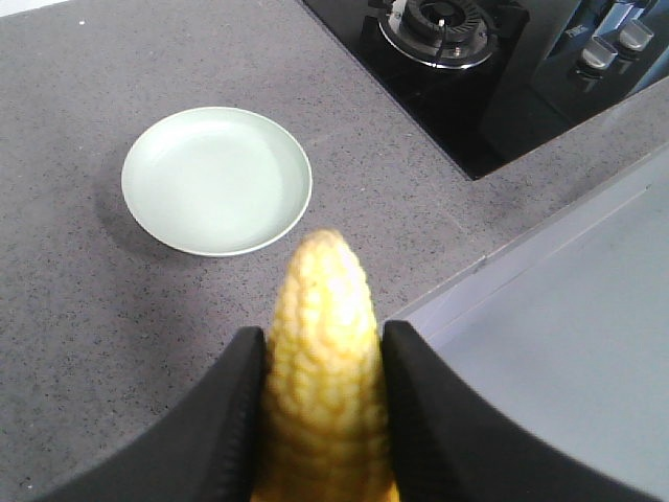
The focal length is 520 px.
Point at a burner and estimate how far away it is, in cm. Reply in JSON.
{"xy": [442, 33], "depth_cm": 72.0}
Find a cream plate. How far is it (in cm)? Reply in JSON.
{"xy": [216, 178], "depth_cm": 56.8}
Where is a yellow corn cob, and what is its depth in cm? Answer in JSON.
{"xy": [324, 415], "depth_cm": 10.2}
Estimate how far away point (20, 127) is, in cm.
57.3
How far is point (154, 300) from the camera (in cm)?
48.7
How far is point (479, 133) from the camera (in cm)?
66.9
